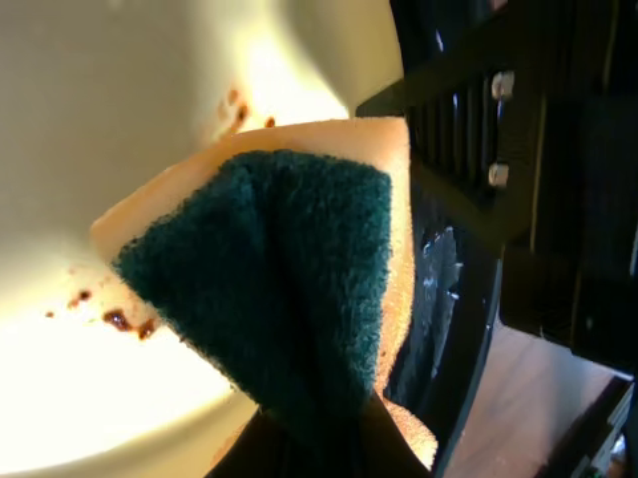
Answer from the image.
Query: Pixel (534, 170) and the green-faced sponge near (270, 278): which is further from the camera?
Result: pixel (534, 170)
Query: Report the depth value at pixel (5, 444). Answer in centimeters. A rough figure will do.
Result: 11
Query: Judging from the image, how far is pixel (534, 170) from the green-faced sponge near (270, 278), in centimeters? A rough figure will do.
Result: 6
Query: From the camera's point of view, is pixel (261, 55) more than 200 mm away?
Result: Nope
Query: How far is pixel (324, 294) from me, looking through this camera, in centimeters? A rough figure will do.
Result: 7
